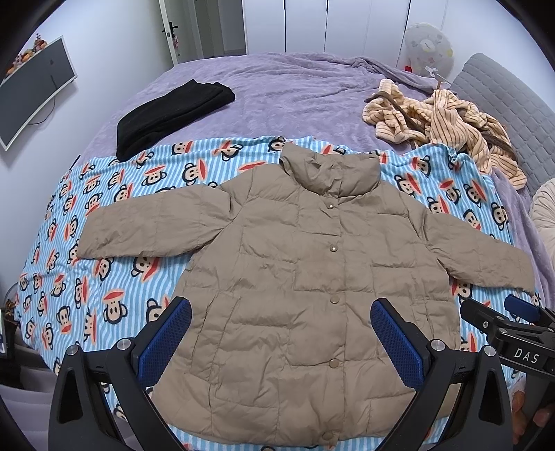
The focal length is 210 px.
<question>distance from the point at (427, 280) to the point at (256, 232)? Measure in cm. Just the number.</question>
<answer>35.3</answer>
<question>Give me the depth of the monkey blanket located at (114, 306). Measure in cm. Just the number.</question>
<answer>33.4</answer>
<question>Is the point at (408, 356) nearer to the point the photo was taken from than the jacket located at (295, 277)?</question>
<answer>yes</answer>
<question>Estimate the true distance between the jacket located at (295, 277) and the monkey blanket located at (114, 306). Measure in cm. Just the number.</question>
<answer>38.3</answer>
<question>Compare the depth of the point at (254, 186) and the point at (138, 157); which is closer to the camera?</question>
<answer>point at (254, 186)</answer>
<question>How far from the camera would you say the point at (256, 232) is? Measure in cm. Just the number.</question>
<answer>40.1</answer>
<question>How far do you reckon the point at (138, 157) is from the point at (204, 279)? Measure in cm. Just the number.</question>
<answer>50.1</answer>
